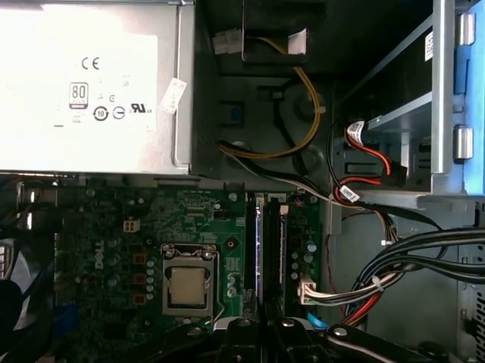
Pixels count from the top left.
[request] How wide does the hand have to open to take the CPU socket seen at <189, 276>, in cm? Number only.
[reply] 4.7
